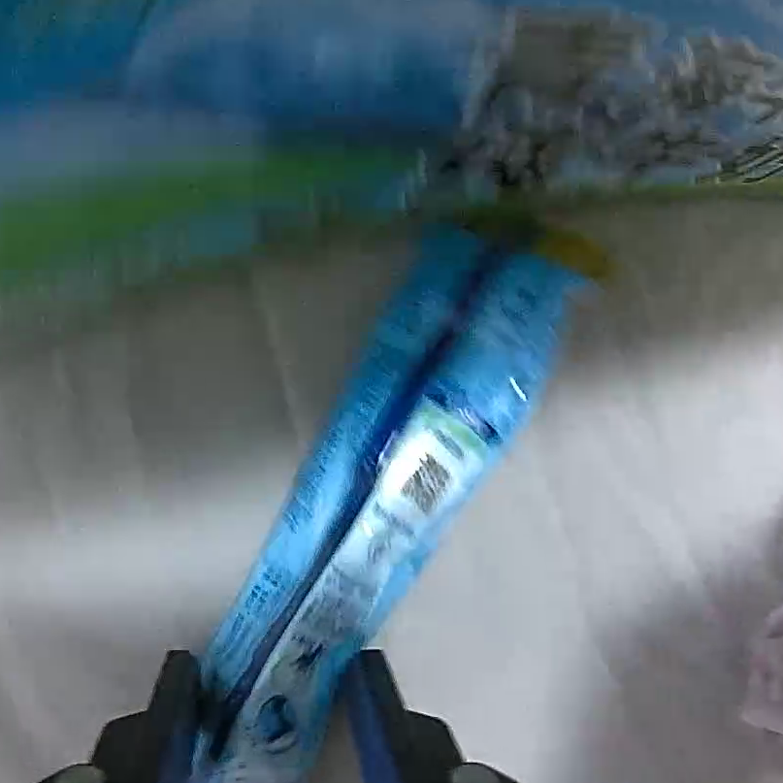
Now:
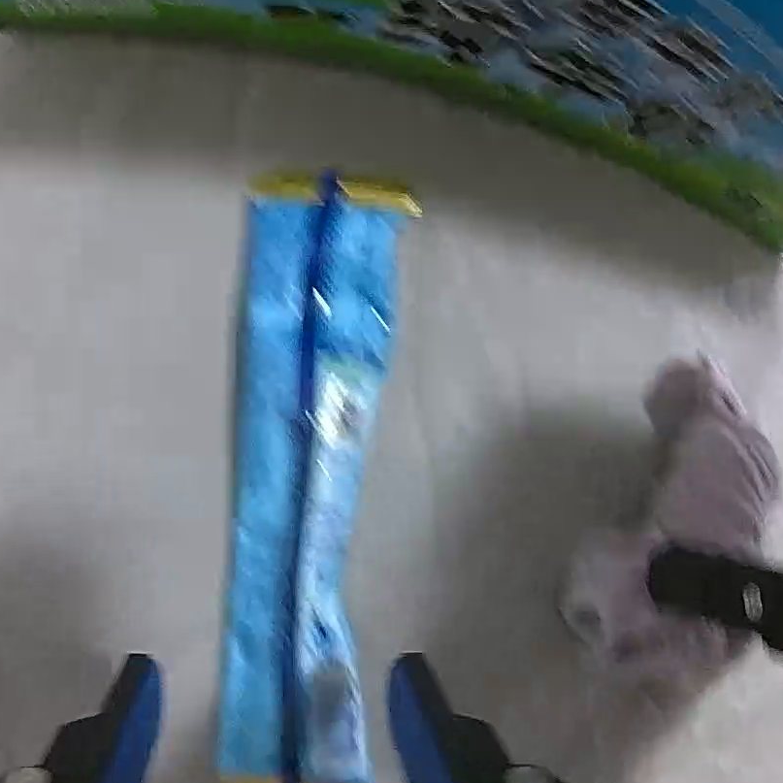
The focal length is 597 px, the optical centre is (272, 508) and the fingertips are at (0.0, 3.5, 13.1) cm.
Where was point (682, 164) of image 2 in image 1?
[774, 180]
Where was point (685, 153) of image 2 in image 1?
[777, 172]
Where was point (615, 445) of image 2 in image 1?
out of view
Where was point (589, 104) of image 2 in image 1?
[674, 173]
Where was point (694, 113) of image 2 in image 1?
out of view
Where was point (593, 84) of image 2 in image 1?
[680, 154]
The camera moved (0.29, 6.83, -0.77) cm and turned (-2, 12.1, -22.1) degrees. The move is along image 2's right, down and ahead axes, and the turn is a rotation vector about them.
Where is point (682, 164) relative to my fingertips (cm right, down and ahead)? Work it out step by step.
In image 1: (774, 180)
Lens distortion: too large to triangulate
Depth by eye ≈ 14.0 cm
Right of the camera ≈ 13.9 cm
Down from the camera ≈ -11.6 cm
Offset = (right, down, depth) - fingertips = (13.9, -11.6, 14.0) - (0.0, 3.5, 13.1) = (13.9, -15.1, 0.9) cm
If I closed now, would that point be between the fingertips? no
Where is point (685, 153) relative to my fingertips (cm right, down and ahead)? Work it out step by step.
In image 1: (777, 172)
Lens distortion: too large to triangulate
Depth by eye ≈ 13.5 cm
Right of the camera ≈ 13.7 cm
Down from the camera ≈ -11.7 cm
Offset = (right, down, depth) - fingertips = (13.7, -11.7, 13.5) - (0.0, 3.5, 13.1) = (13.7, -15.2, 0.4) cm
If I closed now, would that point be between the fingertips? no
